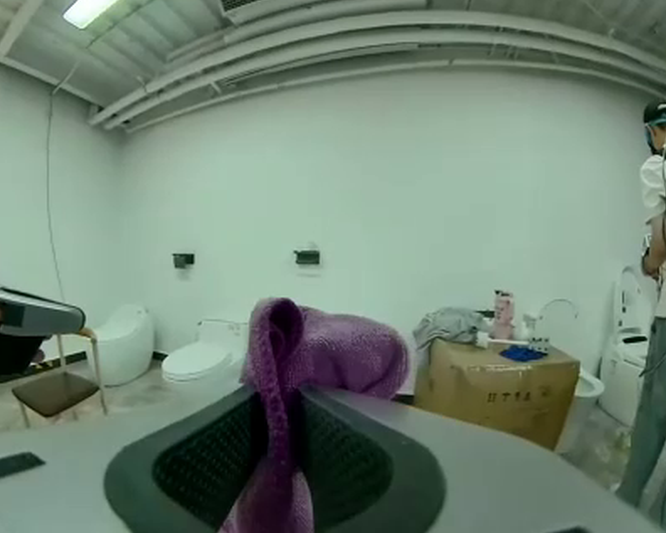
viewer distance to the surface at (217,138) - 192 cm
depth at the surface at (148,278) - 208 cm
depth at the surface at (402,278) - 173 cm
the surface at (179,115) z-depth - 197 cm
dist the surface at (148,278) to the surface at (179,115) - 166 cm
